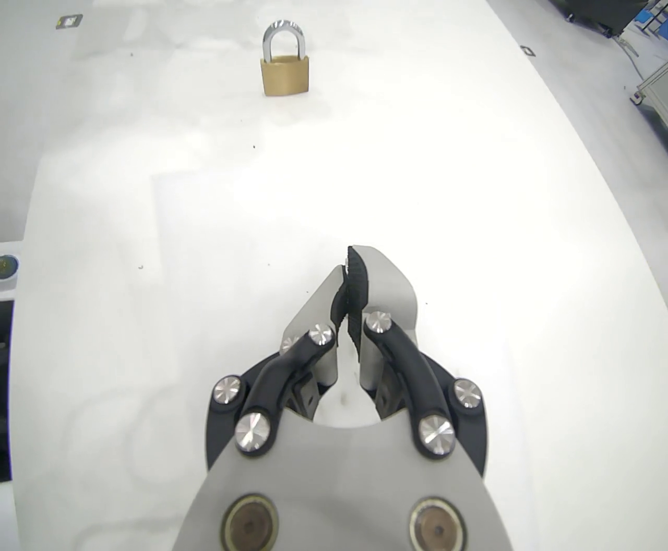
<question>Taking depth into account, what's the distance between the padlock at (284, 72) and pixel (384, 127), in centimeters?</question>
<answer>Roughly 11.1cm</answer>
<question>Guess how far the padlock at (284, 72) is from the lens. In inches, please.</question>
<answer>Roughly 9.1in</answer>
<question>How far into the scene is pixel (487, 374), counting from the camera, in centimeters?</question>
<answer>Roughly 18.4cm</answer>
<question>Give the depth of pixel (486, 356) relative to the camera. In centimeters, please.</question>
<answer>Roughly 18.9cm</answer>
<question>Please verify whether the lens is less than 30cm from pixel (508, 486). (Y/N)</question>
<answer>Y</answer>
